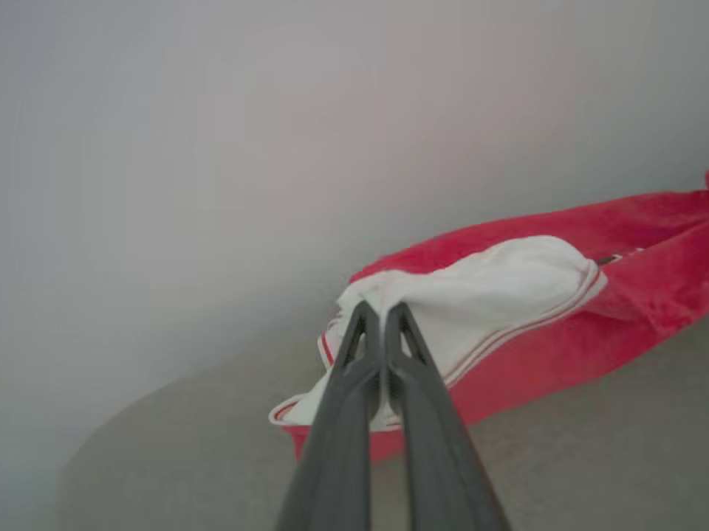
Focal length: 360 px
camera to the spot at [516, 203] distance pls 40.9 centimeters.
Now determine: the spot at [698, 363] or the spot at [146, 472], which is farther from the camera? The spot at [146, 472].
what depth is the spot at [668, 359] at 22.7 centimeters.
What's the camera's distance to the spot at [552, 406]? 23.3 centimeters.
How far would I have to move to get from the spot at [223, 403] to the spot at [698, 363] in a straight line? 36.2 centimeters.
